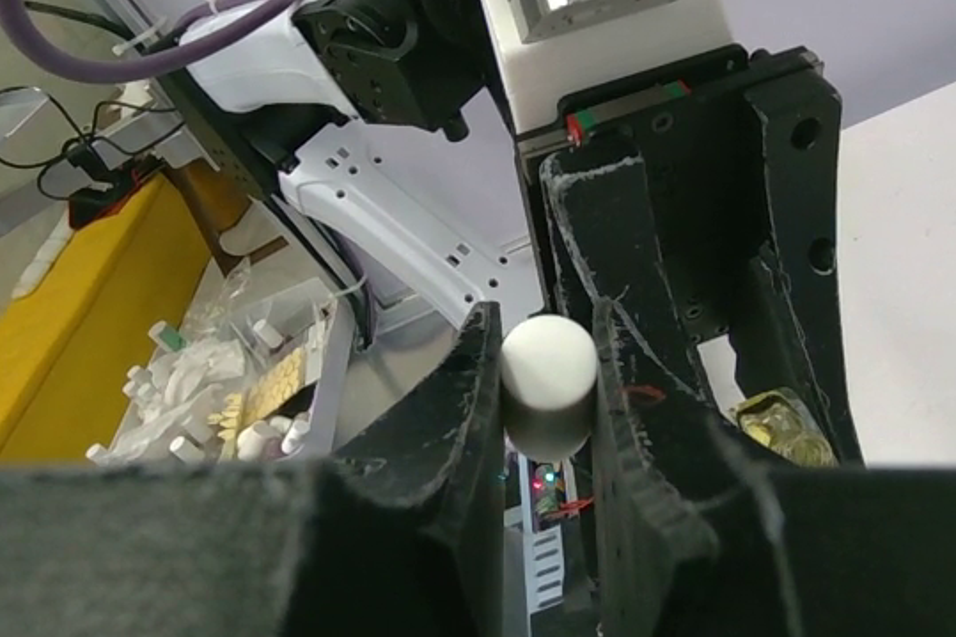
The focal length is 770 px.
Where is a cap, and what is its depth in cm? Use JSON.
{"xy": [548, 362], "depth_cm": 11.6}
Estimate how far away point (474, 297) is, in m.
0.50
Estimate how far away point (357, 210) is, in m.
0.49
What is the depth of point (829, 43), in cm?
73.8
